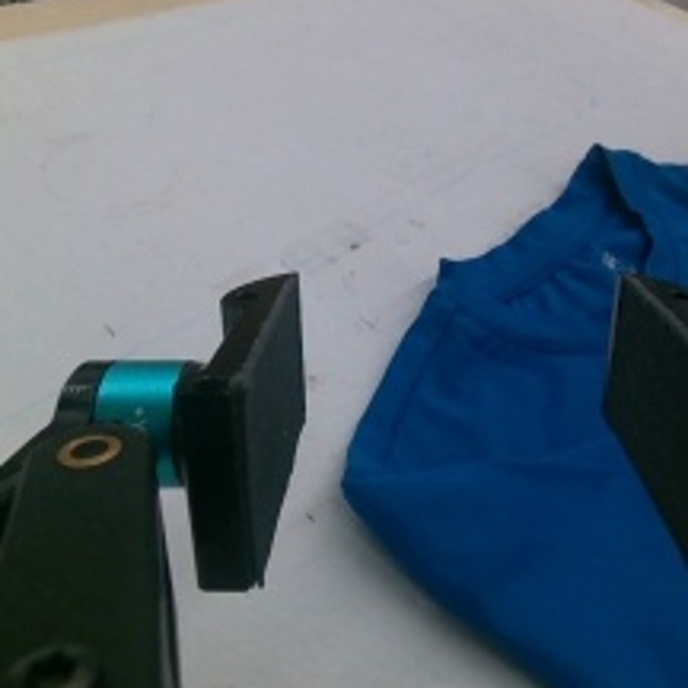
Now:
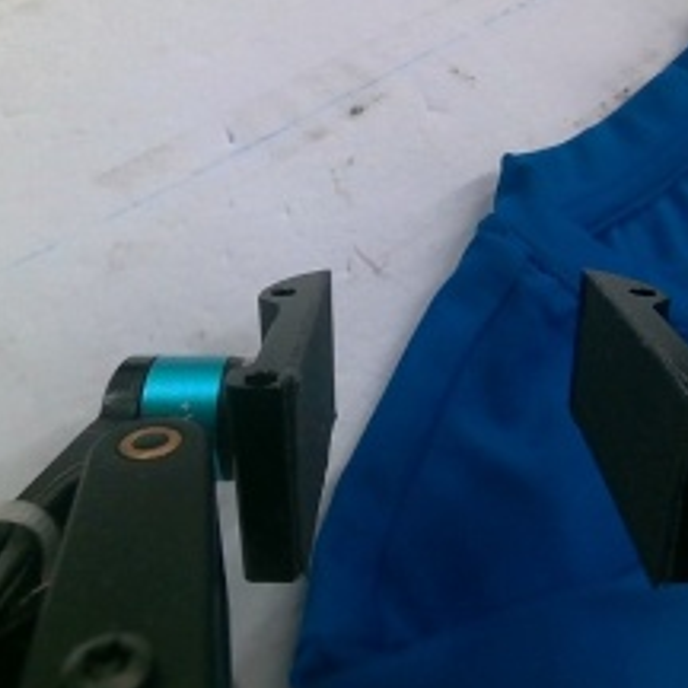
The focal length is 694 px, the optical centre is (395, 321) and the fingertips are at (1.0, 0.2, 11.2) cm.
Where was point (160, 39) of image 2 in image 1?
[239, 216]
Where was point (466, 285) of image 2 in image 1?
[421, 326]
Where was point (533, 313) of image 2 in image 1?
[461, 339]
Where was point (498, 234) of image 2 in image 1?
[438, 297]
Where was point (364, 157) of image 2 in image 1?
[360, 270]
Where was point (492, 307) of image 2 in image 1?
[436, 336]
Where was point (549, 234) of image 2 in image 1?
[471, 298]
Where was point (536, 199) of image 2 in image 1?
[460, 280]
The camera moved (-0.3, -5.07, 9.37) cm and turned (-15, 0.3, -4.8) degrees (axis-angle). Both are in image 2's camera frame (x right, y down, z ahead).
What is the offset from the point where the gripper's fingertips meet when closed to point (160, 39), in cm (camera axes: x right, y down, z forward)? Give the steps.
Match in image 1: (239, 216)
Lens distortion: small
Without the rotation = (239, 216) rotated by (15, -0.3, 4.8) degrees = (240, 3)
Disparity in x = 240 - 160 = 80 px
Pixels from centre = 240 - 395 = -155 px
Depth = (focal length * move right - pixels from centre * move ahead) / disparity = (694 * (-0.3) - (-155) * 9.37) / 80 = (-208.2 - (-1452.35)) / 80 = 1244.15 / 80 = 15.6 cm
Right of the camera = (x - centre x) * depth / focal length = (160 - 395) * 15.6 / 694 = -5.3 cm
Down from the camera = (y - centre y) * depth / focal length = (39 - 321) * 15.6 / 694 = -6.3 cm
From the fingertips = (right, down, depth) - fingertips = (-5.3, -6.3, 15.6) - (1.0, 0.2, 11.2) = (-6.3, -6.5, 4.4) cm
Is that point where the fingertips would close? no
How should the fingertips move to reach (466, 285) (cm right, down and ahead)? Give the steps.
Match in image 1: (421, 326)
Lens distortion: small
Without the rotation = (421, 326) rotated by (15, -0.3, 4.8) degrees = (425, 143)
Disparity in y = 143 - 285 = -142 px
Pixels from centre = 143 - 321 = -178 px
Depth = (focal length * move down - pixels from centre * move ahead) / disparity = (694 * (-5.07) - (-178) * 9.37) / (-142) = (-3518.58 - (-1667.86)) / (-142) = -1850.72 / (-142) = 13.0 cm
Right of the camera = (x - centre x) * depth / focal length = (466 - 395) * 13.0 / 694 = 1.3 cm
Down from the camera = (y - centre y) * depth / focal length = (285 - 321) * 13.0 / 694 = -0.7 cm
From the fingertips = (right, down, depth) - fingertips = (1.3, -0.7, 13.0) - (1.0, 0.2, 11.2) = (0.3, -0.9, 1.8) cm
Is that point where the fingertips would close? no
